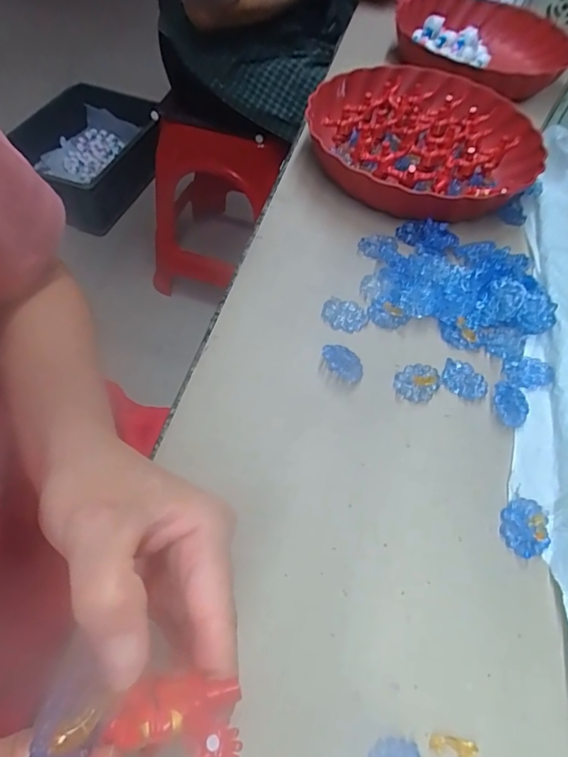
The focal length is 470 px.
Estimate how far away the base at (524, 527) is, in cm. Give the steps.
Endpoints: (524, 498), (524, 559)
Actual size ≈ 4.0 cm
Size in the image = 559 - 498 = 61 px
Distance = focal length · actual size / size in the image = 470 · 4.0 / 61 = 30.8 cm
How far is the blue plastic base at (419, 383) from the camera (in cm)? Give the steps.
Endpoints: (393, 383), (439, 383)
Actual size ≈ 3.6 cm
Size in the image = 439 - 393 = 46 px
Distance = focal length · actual size / size in the image = 470 · 3.6 / 46 = 36.8 cm
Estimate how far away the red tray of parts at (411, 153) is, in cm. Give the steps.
Endpoints: (306, 120), (546, 157)
Actual size ≈ 26.4 cm
Size in the image = √((546 - 306)² + (157 - 120)²) = 243 px
Distance = focal length · actual size / size in the image = 470 · 26.4 / 243 = 51.1 cm
